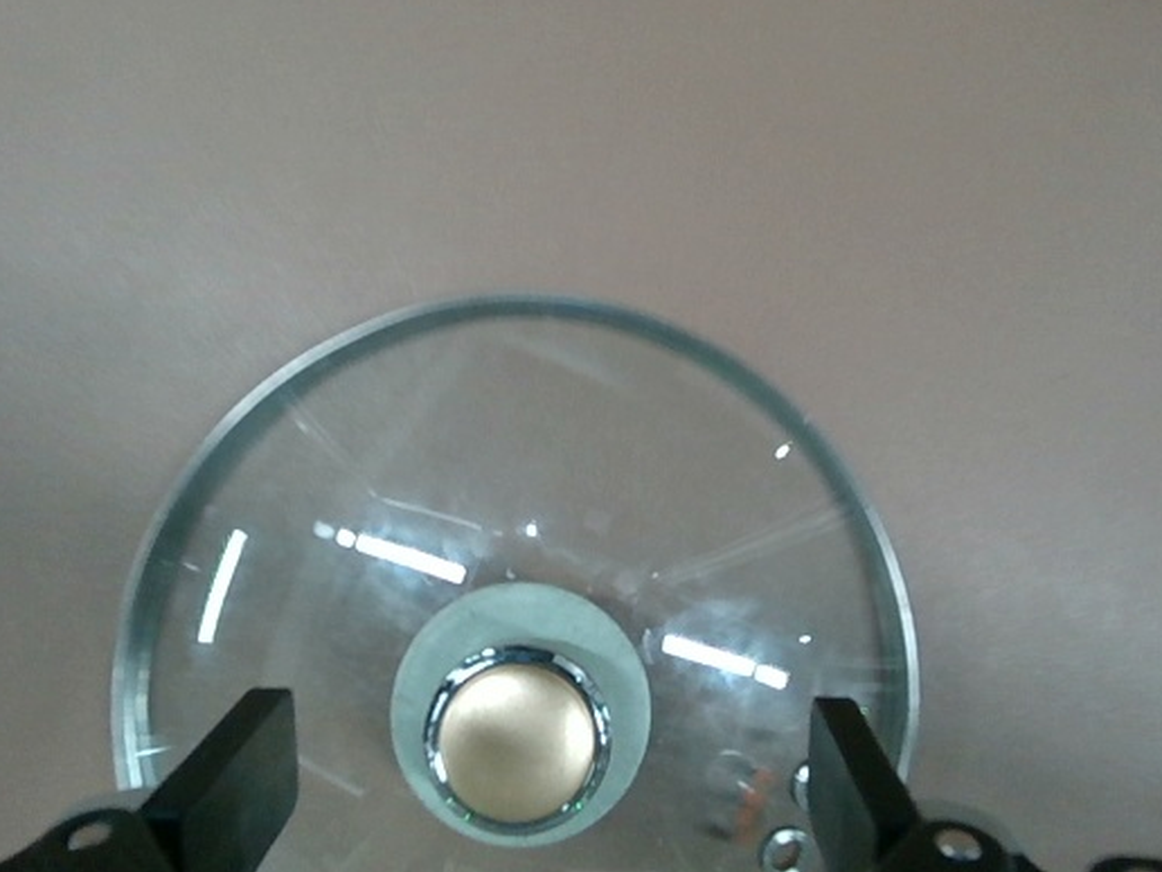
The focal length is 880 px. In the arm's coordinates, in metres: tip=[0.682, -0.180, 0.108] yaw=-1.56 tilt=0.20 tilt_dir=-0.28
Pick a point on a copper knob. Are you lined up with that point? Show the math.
Copper knob: at (519, 740)
Spot straight below the gripper: (555, 694)
Error right in the image: about -0.009 m
Error up in the image: about -0.010 m
Image right, in the arm's axes = (cos(yaw), sin(yaw)) = (cos(-1.56), sin(-1.56)) = (0.011, -1.000)
Image up, in the arm's axes = (-sin(yaw), cos(yaw)) = (1.000, 0.011)
Move = error right * image right + error up * image up = -0.009 * (0.011, -1.000) + (-0.010) * (1.000, 0.011) = (-0.010, 0.009) m
Target = tip + move = (0.682, -0.180) + (-0.010, 0.009) = (0.672, -0.171) m
Distance to move = sqrt((-0.010)^2 + 0.009^2) = 0.013 m
Lined up (within 0.02 m)? 0.013 < 0.02, so yes
